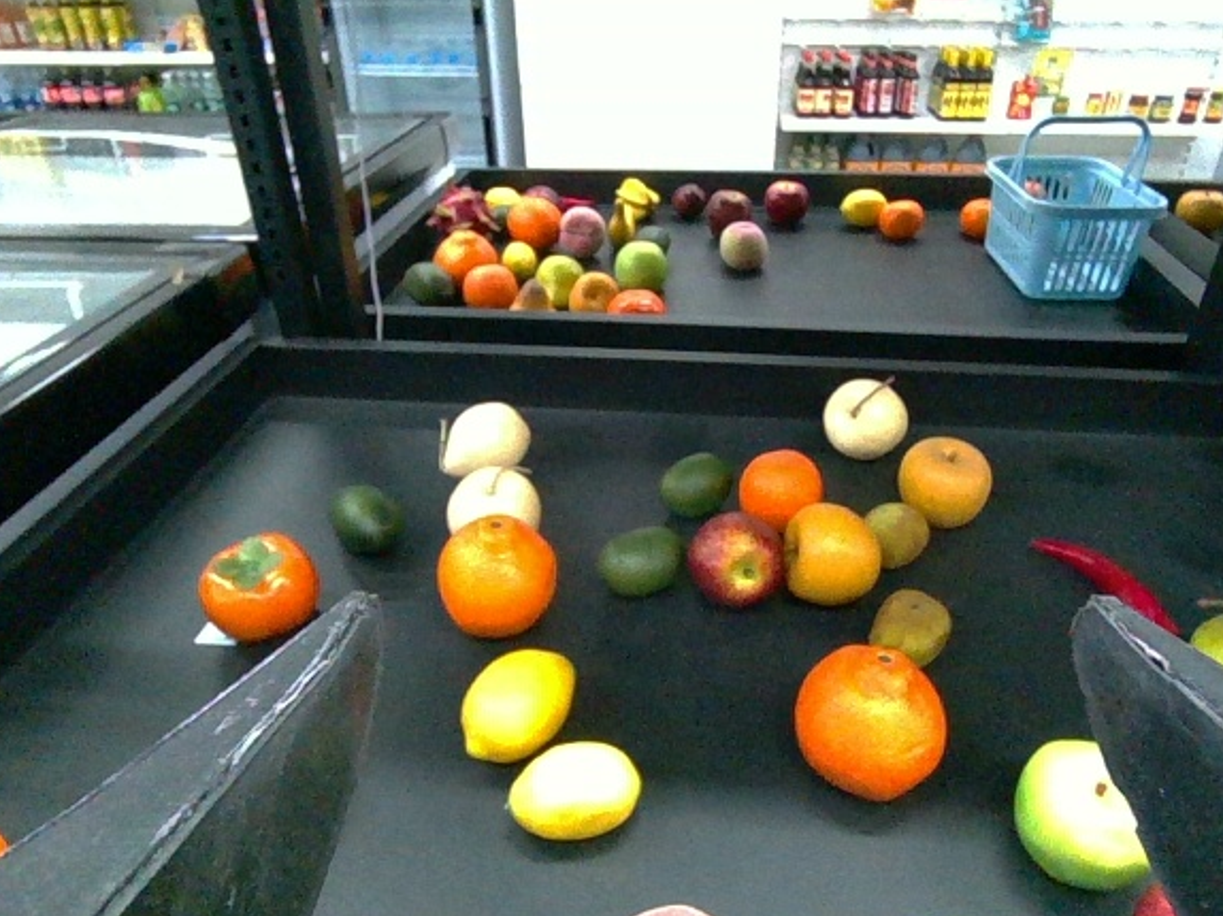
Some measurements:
**The paler yellow fruit: how wide? No need to be exact.**
Roughly 6 centimetres

**More than 19 centimetres wide: is that true of the lemon?**
No

**what depth is the paler yellow fruit at
No need to be exact.**
Roughly 55 centimetres

**In the real world, how long is the paler yellow fruit? No need to be exact.**
Roughly 9 centimetres

